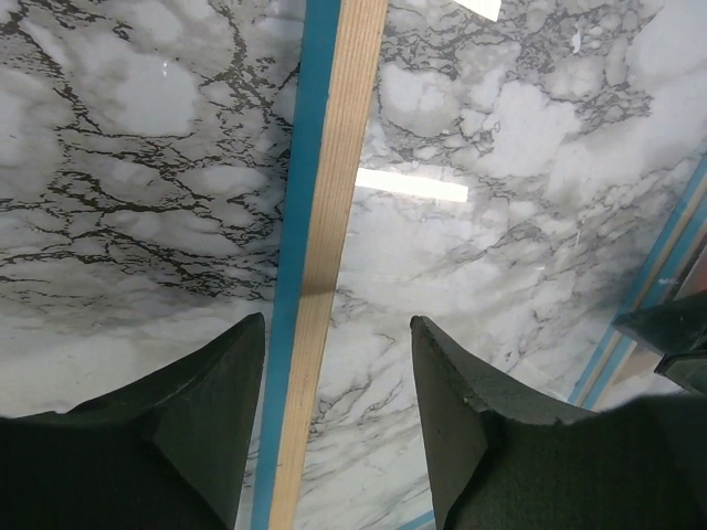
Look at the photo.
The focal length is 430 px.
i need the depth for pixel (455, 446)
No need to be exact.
approximately 8 cm
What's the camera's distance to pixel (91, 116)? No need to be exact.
approximately 11 cm
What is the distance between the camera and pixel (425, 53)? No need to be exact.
approximately 15 cm
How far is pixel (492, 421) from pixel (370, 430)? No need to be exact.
approximately 21 cm
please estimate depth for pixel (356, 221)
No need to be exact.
approximately 17 cm
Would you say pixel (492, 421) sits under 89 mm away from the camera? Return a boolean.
true
